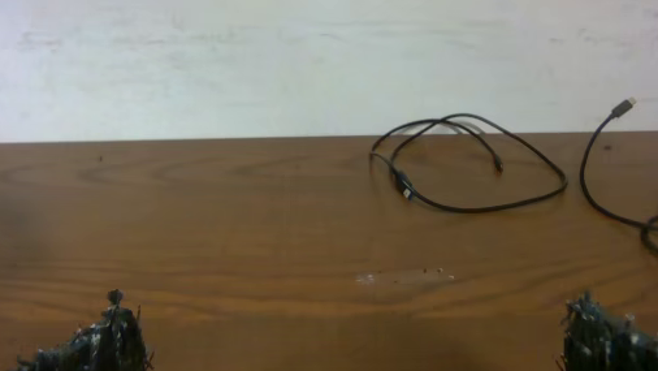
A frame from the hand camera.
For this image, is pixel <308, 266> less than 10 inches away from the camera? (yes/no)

no

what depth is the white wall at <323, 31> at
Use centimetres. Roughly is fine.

55

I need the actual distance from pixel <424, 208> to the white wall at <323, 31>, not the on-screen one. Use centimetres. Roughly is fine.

27

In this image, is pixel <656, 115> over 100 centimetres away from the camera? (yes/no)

no

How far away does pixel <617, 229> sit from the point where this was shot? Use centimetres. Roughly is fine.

40

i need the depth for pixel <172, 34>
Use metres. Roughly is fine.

0.56

